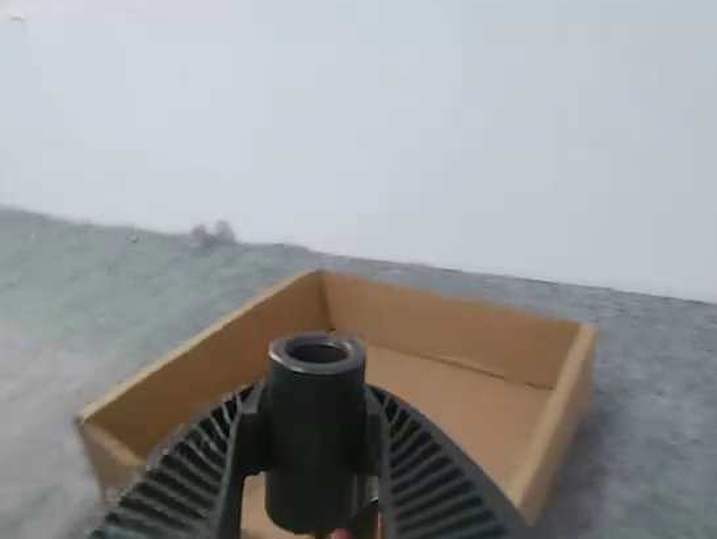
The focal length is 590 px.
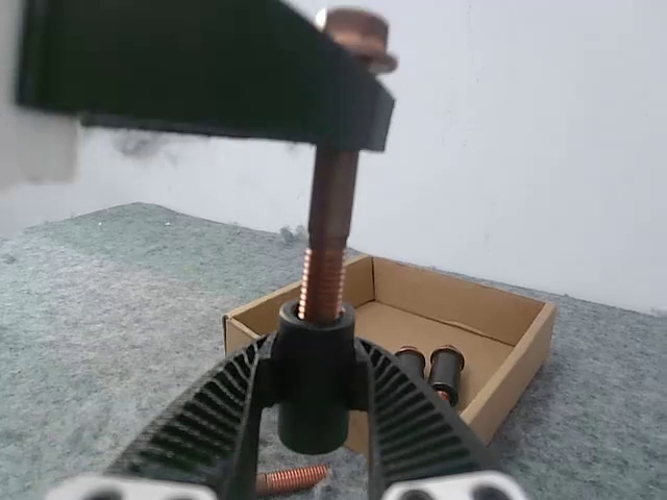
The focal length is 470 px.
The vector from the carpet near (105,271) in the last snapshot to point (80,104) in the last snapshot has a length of 17.1 in.
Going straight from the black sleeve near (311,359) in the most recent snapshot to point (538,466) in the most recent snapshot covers 6.6 in.
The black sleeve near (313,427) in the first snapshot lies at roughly 4.4 in from the camera.
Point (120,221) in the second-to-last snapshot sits 20.4 in from the camera.
